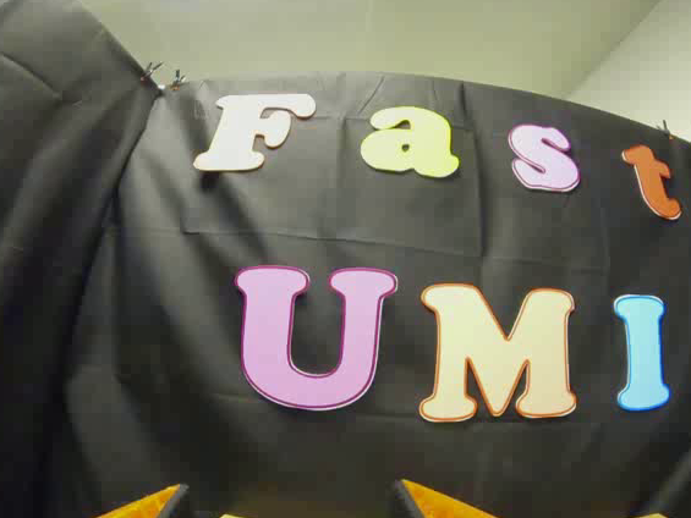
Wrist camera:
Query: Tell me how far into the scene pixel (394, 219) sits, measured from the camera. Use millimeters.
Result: 821 millimeters
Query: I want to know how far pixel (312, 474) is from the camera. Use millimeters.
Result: 664 millimeters
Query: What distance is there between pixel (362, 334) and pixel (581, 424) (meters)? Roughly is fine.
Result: 0.53 meters
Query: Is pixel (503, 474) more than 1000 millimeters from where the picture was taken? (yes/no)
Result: No
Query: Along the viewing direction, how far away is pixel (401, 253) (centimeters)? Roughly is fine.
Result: 79 centimeters
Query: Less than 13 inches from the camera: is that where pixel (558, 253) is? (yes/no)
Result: No
